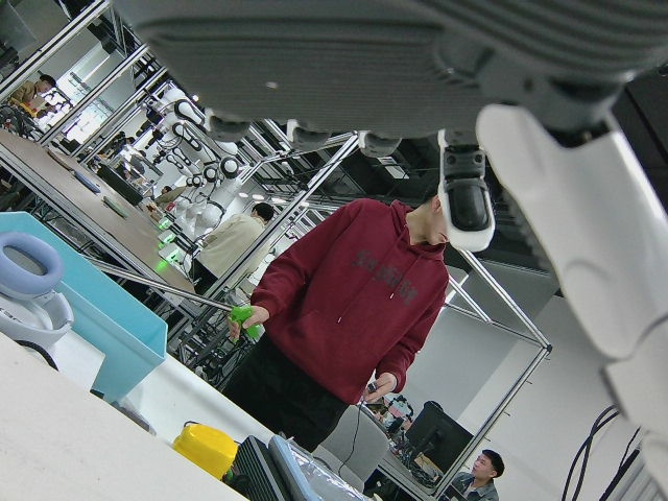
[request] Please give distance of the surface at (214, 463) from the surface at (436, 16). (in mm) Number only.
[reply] 747
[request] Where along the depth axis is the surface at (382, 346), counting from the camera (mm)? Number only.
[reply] 1548
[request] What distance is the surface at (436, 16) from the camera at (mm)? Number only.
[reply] 79
